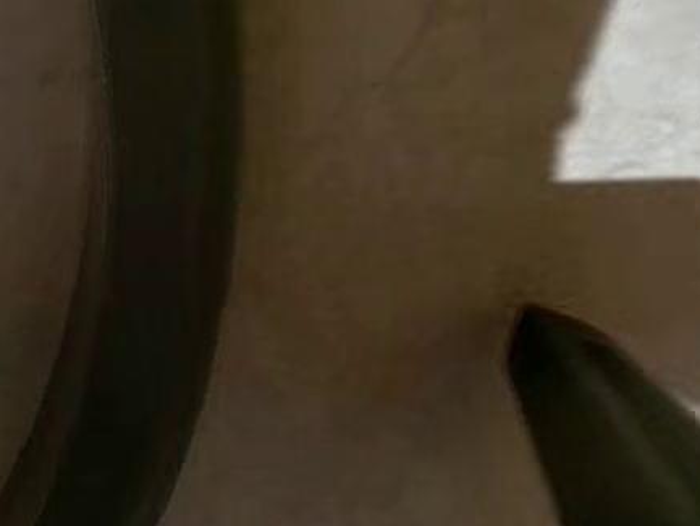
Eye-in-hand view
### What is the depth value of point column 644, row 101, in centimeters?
12.7 centimeters

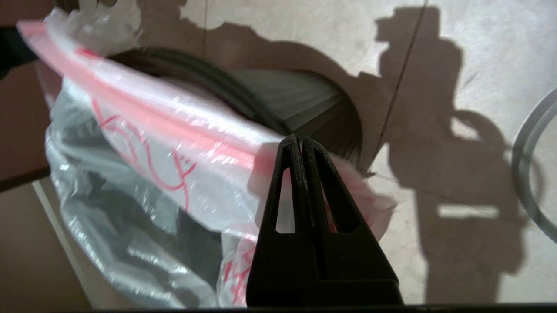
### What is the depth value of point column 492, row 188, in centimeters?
34.4 centimeters

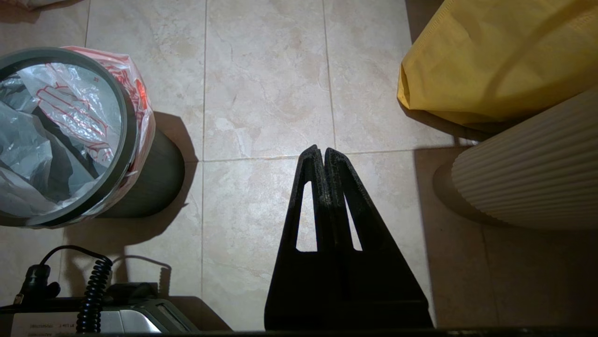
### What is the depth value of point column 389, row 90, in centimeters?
72.2 centimeters

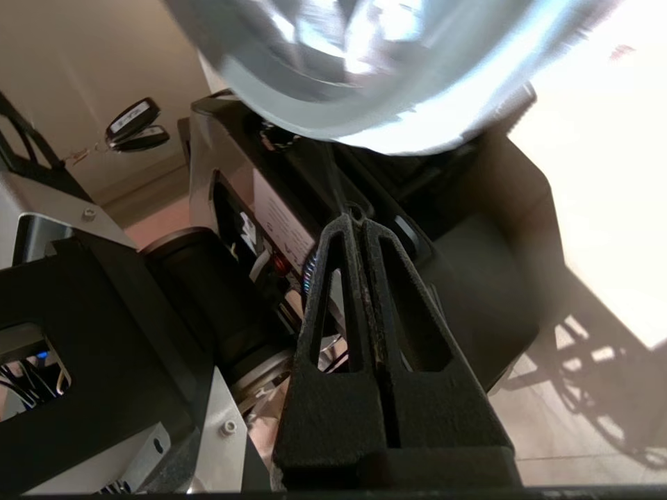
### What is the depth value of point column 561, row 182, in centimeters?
44.4 centimeters

